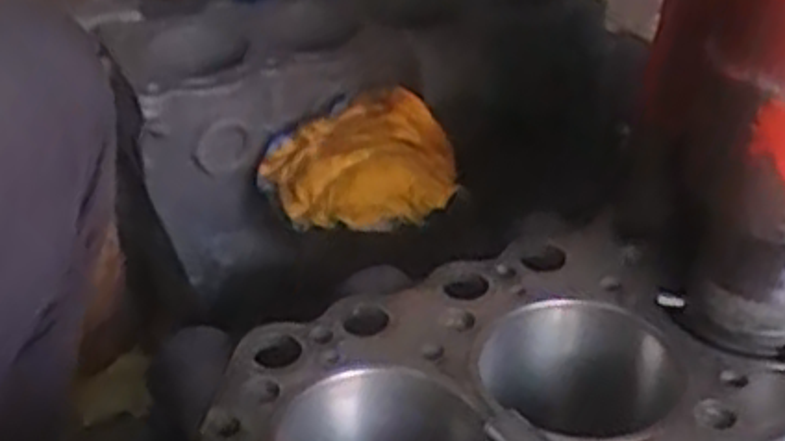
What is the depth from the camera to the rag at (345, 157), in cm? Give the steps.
Edges: (256, 169), (457, 169)
Physical size parallel to the image plane ≈ 15.2 cm
Size in the image = 457 - 256 = 201 px
Focal length ≈ 1130 px
Depth = focal length × physical size / size in the image = 1130 × 15.2 / 201 = 85.5 cm
